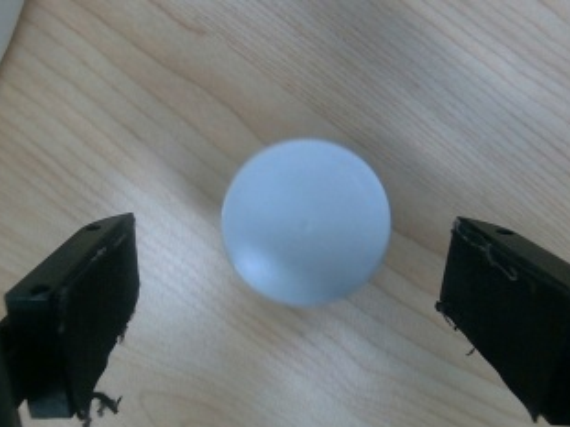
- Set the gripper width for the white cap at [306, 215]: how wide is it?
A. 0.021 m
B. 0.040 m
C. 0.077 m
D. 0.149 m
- B
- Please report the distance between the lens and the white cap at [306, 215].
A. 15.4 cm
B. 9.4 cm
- B
